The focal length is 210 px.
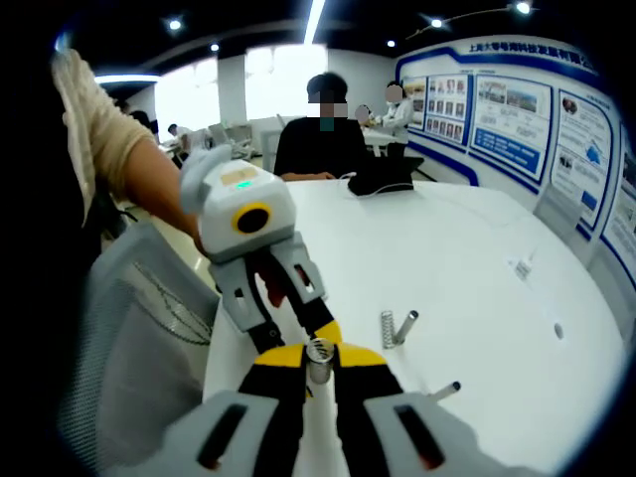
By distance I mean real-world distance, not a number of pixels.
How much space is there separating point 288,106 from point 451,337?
4.620 m

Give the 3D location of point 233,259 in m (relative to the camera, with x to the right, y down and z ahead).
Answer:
(-0.073, 0.011, 0.162)

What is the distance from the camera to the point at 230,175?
0.127 m

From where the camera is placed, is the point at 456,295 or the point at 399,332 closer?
the point at 399,332

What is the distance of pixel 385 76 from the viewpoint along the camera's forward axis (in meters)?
3.284

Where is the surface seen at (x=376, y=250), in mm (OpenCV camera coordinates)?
(101, 9, 377)

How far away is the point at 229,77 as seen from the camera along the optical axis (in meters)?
2.995

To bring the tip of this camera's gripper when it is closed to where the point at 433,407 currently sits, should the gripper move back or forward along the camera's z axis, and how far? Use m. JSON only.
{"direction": "back", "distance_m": 0.080}

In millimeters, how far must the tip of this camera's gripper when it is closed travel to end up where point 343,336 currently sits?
127

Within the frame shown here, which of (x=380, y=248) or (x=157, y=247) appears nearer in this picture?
(x=157, y=247)

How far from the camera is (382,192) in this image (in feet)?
1.986

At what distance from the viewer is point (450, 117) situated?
2204mm

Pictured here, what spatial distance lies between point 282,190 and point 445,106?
3511 millimetres

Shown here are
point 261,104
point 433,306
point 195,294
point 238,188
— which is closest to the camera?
point 238,188

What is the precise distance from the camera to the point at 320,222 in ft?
1.512

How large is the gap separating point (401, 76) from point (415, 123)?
4.150ft

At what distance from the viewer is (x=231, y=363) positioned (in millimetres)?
204

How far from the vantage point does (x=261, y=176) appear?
13.1 centimetres

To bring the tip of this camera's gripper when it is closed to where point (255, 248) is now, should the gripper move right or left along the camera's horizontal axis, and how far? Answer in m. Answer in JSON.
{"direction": "left", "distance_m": 0.058}

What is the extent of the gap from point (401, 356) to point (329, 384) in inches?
3.65

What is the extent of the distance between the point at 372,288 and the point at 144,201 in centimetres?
35.6

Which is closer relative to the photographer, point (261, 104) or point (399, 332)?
point (399, 332)

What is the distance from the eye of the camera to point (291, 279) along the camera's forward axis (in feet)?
0.539

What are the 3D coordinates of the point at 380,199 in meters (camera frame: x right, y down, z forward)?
(0.166, -0.133, 0.566)

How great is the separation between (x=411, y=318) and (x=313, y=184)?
0.546 metres

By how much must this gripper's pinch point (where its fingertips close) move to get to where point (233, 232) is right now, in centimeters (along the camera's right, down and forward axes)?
(-6.4, -7.1, 0.8)

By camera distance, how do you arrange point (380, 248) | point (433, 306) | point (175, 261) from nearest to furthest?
point (175, 261) → point (433, 306) → point (380, 248)
